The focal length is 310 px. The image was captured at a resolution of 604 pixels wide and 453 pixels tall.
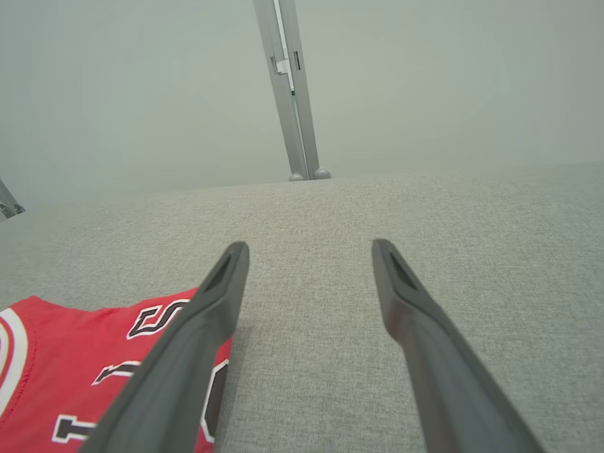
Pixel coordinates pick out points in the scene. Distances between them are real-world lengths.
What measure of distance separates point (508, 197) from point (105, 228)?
48.7 centimetres

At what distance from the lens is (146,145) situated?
0.810 meters

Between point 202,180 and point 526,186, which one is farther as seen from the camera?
point 202,180

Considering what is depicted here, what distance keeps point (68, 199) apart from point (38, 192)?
113mm

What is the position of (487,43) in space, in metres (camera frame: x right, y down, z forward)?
(0.347, -0.342, 0.570)

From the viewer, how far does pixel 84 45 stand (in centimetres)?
69.5

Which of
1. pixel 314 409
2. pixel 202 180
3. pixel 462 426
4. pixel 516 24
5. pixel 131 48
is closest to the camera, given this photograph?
pixel 462 426

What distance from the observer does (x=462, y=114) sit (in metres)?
0.645

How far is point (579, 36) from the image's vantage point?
0.533 metres

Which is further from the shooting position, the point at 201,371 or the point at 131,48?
the point at 131,48

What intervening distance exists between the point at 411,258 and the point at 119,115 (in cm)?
81.8

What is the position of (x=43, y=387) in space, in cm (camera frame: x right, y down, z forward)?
(-16.7, 10.5, 19.4)

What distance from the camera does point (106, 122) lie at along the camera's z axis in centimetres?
79.6

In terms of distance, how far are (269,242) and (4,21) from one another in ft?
3.044

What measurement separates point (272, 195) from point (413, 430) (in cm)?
31.0

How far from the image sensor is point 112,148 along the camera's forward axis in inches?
32.90

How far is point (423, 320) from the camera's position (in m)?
0.076

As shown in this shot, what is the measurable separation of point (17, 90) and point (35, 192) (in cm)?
33.8

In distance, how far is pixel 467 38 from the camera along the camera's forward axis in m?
0.572

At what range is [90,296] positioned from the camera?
0.293 meters

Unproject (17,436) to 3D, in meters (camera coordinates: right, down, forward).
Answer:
(-0.165, 0.122, 0.170)

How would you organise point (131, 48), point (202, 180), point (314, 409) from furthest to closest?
point (202, 180), point (131, 48), point (314, 409)

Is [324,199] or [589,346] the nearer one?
[589,346]
